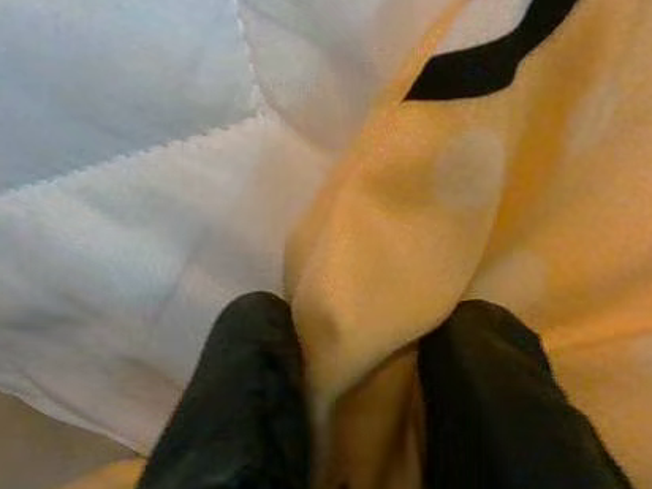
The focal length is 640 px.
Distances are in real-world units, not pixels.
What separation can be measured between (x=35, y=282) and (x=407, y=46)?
2.98 inches

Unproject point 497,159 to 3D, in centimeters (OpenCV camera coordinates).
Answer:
(2.2, -1.1, 8.2)

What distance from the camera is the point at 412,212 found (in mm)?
83

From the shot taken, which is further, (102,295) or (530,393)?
(102,295)

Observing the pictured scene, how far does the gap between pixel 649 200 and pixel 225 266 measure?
2.48 inches

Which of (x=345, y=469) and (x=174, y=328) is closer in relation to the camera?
(x=345, y=469)

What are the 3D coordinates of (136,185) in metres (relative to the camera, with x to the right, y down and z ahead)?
(-0.029, -0.009, 0.098)

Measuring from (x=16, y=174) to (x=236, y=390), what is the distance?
0.202 feet

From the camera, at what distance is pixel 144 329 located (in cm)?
11.5

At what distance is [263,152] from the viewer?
0.296 feet

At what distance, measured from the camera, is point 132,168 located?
97 mm

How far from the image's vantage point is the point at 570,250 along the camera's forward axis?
9.4cm

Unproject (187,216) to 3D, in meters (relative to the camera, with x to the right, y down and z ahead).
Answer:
(-0.021, -0.004, 0.097)

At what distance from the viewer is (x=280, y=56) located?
3.60 inches

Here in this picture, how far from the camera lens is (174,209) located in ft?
0.32

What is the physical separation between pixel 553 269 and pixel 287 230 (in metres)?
0.04

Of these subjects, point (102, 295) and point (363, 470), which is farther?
point (102, 295)

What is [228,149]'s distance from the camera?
91 mm

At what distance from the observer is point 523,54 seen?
8.2 cm
